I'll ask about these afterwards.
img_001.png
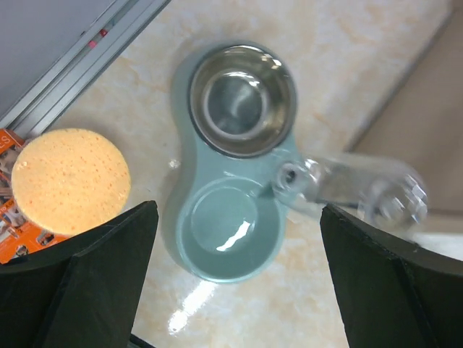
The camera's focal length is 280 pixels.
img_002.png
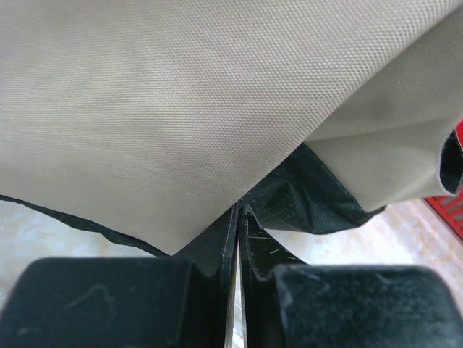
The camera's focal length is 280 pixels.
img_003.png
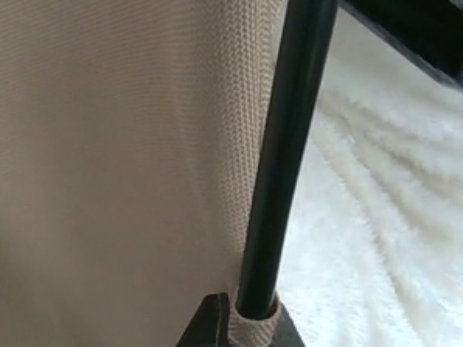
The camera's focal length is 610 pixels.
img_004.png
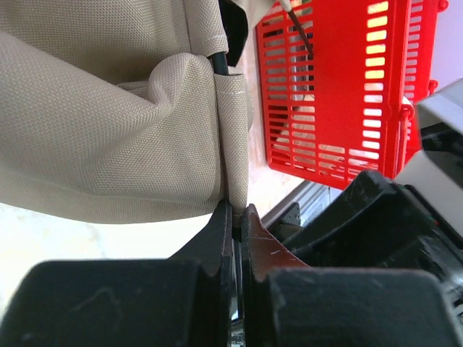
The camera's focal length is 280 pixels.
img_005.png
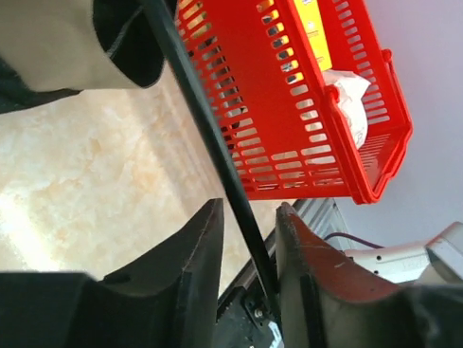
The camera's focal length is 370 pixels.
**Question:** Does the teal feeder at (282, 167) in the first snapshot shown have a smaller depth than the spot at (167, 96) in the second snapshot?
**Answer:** No.

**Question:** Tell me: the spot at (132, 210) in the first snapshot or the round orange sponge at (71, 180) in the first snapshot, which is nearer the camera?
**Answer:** spot at (132, 210) in the first snapshot

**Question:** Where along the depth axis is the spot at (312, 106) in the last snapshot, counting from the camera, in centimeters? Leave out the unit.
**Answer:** 45.0

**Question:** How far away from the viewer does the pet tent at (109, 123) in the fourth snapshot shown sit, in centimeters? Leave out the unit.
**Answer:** 9.9

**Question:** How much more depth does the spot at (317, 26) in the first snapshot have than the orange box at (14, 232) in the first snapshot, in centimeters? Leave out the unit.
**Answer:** 9.9

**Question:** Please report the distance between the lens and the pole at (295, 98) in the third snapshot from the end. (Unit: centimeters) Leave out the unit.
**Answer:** 8.8

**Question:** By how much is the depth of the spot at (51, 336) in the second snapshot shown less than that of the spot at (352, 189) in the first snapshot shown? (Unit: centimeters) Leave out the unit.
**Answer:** 16.5

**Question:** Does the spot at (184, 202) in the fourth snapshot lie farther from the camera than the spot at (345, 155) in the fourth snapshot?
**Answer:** No.

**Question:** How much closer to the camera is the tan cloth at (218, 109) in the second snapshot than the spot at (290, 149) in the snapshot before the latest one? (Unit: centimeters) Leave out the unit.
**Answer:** 38.7

